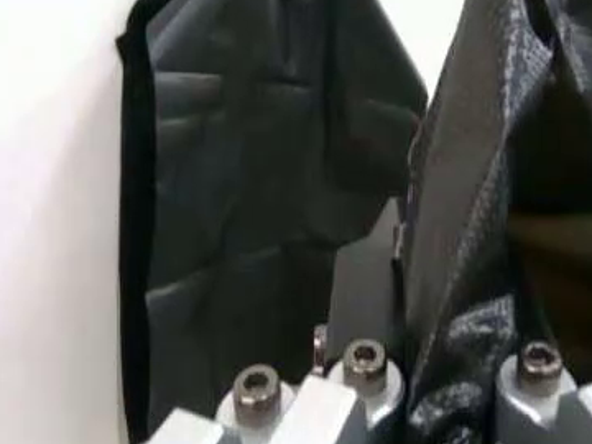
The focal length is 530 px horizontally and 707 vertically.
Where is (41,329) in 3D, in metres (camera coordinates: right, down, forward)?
(-0.189, 0.061, 0.431)

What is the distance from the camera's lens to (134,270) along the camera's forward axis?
0.445m

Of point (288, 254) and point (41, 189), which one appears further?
point (288, 254)

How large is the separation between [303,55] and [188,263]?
6.74 inches

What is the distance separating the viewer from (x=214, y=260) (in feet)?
1.502

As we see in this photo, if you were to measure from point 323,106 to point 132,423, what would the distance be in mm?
265

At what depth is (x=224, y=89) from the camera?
0.438m

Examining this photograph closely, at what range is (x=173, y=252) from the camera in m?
0.425

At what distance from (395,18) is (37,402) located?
44.3 cm

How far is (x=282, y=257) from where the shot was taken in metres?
0.508

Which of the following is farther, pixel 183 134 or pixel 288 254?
pixel 288 254

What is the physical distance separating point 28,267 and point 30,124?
0.078 meters

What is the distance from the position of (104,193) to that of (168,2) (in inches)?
4.79

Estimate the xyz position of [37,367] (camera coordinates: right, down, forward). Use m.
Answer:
(-0.194, 0.083, 0.433)

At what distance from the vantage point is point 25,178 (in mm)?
408

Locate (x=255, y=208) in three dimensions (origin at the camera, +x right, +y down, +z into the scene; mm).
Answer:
(-33, -9, 478)

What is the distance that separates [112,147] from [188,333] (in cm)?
12.5

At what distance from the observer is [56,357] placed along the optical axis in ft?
1.446

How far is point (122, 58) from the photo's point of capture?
432 millimetres

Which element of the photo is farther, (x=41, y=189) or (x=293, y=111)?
(x=293, y=111)

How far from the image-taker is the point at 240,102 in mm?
450
